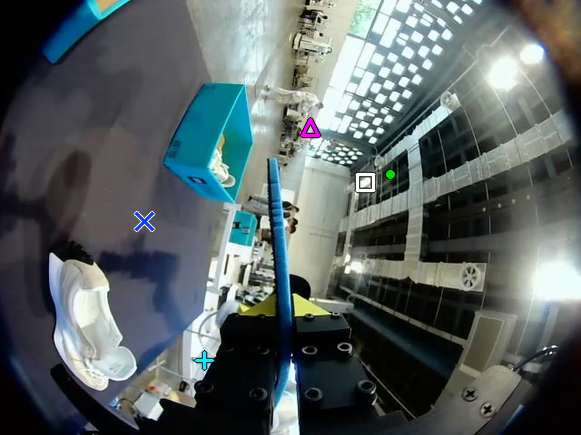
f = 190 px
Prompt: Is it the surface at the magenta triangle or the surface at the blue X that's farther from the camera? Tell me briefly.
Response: The surface at the magenta triangle is further away.

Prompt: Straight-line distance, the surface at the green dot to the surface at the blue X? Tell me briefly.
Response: 8.42 meters

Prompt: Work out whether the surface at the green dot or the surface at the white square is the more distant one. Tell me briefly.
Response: the surface at the white square

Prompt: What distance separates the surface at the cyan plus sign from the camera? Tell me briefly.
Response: Roughly 2.52 meters from the viewpoint.

